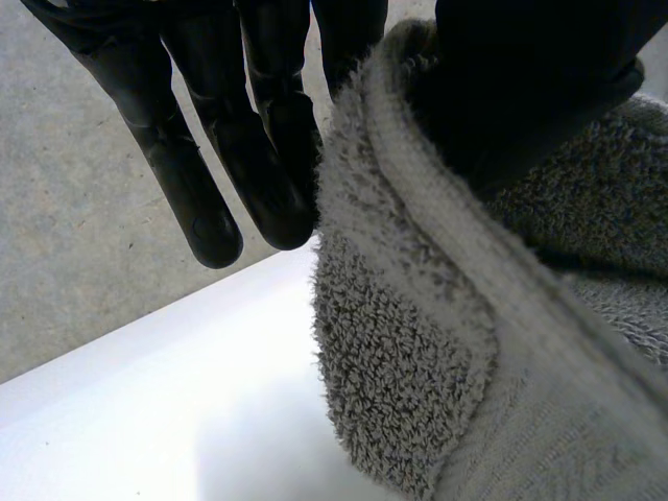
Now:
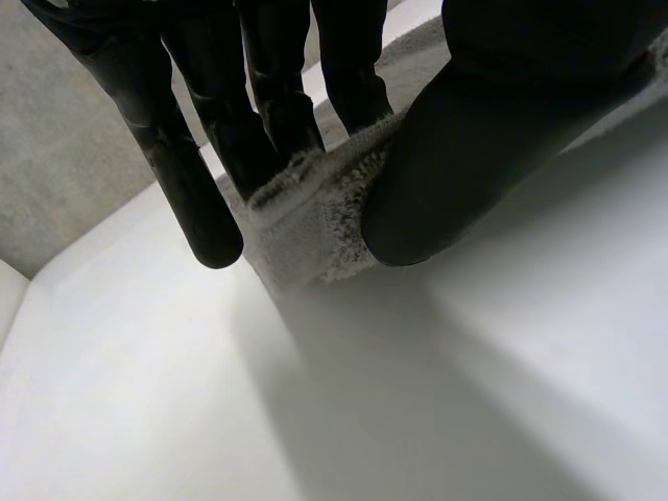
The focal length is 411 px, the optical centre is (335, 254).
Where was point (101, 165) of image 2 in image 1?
[19, 322]
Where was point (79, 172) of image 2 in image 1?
out of view
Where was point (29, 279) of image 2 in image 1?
out of view
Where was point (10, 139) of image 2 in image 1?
out of view
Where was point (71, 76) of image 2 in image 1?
[15, 226]
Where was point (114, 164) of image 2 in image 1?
[35, 322]
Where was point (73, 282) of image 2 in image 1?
out of view
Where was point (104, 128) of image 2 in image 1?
[36, 283]
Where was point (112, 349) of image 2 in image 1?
out of view
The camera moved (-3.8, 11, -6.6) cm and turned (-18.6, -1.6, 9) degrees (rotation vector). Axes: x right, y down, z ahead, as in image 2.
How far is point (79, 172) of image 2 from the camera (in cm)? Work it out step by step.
In image 1: out of view, so can't triangulate
Depth by eye ≈ 60.5 cm
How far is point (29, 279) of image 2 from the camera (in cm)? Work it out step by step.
In image 1: out of view, so can't triangulate
Depth by eye ≈ 61.3 cm
